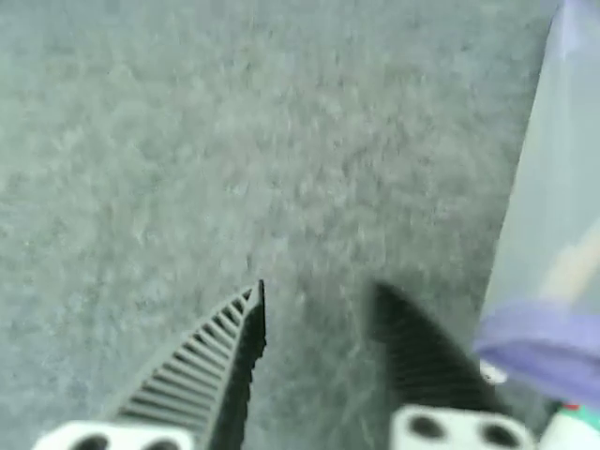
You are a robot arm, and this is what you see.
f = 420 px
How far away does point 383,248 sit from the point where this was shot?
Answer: ~7.8 inches.
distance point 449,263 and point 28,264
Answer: ~7.7 inches.
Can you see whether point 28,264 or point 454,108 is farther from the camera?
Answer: Point 454,108.
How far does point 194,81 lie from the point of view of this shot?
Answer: ~9.9 inches.
